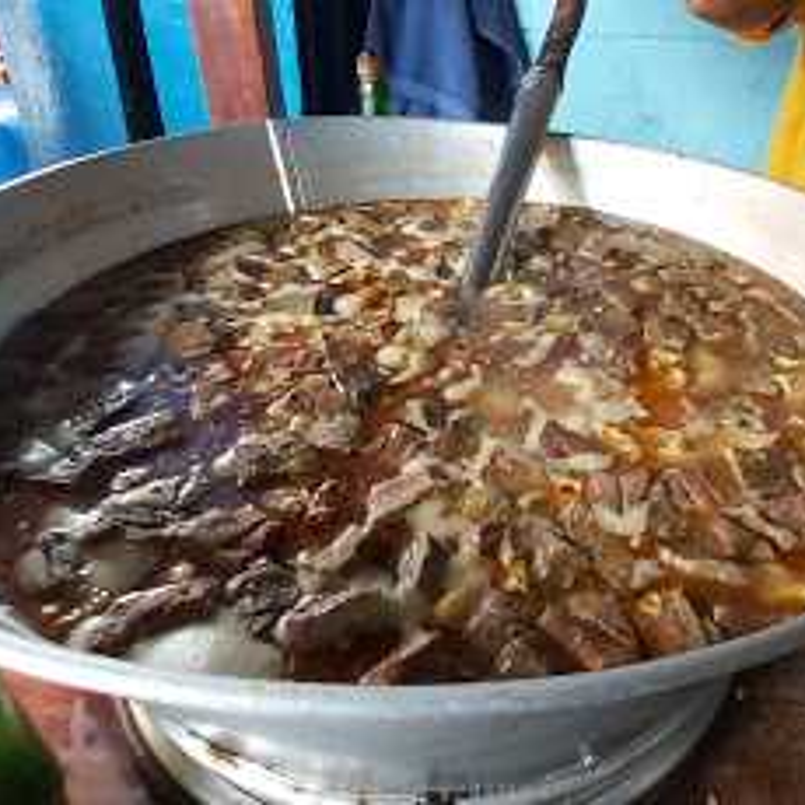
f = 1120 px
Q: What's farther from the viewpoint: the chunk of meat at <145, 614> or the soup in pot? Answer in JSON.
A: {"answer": "soup in pot"}
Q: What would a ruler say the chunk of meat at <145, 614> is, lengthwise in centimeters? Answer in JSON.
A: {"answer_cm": 7.1}
